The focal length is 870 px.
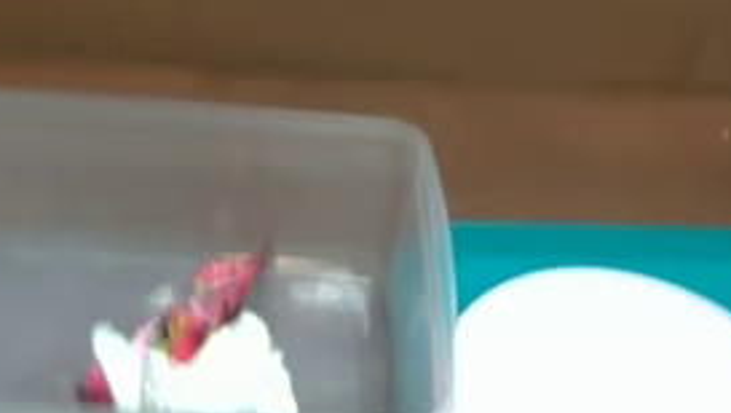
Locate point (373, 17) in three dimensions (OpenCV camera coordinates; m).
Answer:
(0.006, -0.141, 0.640)

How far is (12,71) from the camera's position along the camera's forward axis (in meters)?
0.636

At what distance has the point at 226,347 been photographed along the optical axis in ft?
1.149

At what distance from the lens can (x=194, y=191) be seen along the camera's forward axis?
1.472 ft

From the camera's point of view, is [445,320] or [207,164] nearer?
[445,320]

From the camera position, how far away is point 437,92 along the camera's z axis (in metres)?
0.657

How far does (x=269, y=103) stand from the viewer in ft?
2.074

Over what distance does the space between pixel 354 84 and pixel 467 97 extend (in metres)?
0.085

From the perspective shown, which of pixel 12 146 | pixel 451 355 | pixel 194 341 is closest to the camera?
pixel 451 355

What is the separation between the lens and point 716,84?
2.233ft

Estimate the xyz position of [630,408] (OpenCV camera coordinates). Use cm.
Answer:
(12.8, 9.7, 43.1)

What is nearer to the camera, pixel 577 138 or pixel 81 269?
pixel 81 269

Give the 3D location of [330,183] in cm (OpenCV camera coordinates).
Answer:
(-1.8, -1.2, 44.0)

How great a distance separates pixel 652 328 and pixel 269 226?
209mm

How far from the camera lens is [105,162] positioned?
437 mm

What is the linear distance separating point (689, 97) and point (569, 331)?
0.304m

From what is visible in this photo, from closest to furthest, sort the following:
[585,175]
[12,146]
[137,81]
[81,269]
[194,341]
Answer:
[194,341] → [12,146] → [81,269] → [585,175] → [137,81]

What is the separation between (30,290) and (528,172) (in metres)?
0.320

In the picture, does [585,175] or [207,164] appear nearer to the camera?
[207,164]

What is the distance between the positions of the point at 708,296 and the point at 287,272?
23.9cm

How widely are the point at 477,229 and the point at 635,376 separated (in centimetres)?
11.9

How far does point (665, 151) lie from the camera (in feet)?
2.039

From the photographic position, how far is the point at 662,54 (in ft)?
2.178
